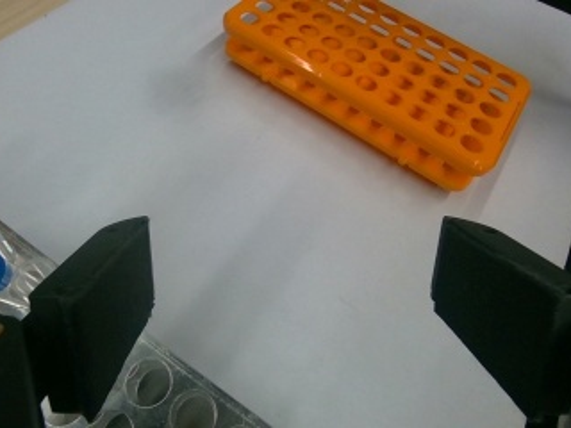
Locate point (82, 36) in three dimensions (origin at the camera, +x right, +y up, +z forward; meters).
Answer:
(-0.188, 0.165, 0.345)

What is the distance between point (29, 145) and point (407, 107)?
290 millimetres

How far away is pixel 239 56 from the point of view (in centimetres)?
33.6

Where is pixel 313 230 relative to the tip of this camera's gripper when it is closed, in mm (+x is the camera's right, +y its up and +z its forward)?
(18, -5, 176)

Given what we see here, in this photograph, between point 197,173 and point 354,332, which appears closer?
point 354,332

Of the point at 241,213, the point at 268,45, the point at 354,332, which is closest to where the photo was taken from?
the point at 354,332

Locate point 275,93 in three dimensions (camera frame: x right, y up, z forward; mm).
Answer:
(-9, 109, 349)

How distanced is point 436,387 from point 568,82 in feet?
1.18

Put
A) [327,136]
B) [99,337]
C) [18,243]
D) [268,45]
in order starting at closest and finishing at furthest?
[99,337] < [18,243] < [268,45] < [327,136]

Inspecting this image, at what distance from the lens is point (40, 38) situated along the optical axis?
33.5 centimetres

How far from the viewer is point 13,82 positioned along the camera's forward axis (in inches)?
12.09

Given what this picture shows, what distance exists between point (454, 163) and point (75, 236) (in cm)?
27.3

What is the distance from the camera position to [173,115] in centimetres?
31.9

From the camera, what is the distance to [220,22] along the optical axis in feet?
1.26

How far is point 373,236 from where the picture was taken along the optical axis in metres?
0.30

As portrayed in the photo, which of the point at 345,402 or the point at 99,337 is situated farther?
the point at 345,402

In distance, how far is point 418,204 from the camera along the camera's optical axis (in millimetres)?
318

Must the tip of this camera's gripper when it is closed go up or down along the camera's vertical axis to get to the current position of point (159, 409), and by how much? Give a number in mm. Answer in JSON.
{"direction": "down", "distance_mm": 72}

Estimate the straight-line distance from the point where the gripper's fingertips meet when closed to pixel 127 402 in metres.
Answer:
0.10

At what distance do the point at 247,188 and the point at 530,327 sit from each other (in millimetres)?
240

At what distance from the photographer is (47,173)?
0.27 meters

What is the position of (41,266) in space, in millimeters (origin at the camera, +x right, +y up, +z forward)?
(-113, -24, 172)

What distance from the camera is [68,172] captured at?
0.28 m

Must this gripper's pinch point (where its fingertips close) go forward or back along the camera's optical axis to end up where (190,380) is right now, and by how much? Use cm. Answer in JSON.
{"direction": "forward", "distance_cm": 4.8}

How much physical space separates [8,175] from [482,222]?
36.5 cm

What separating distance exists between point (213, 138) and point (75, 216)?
0.12 metres

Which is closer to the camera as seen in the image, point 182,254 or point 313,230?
point 182,254
